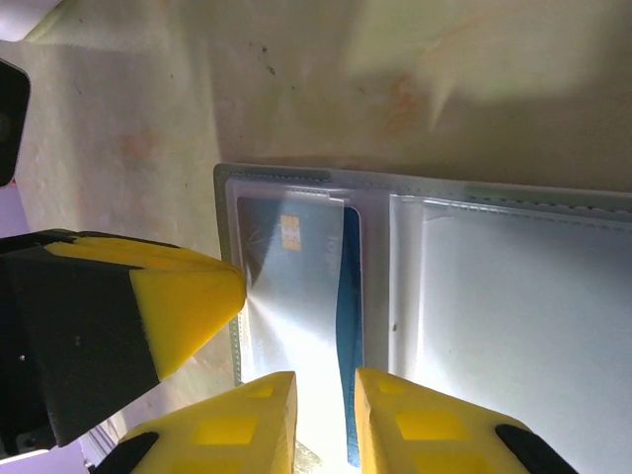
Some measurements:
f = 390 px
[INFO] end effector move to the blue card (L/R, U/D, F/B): 0.7cm right; 0.1cm up; 2.3cm forward
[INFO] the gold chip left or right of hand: Left
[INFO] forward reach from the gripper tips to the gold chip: 4.3cm
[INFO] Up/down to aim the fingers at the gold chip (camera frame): Up
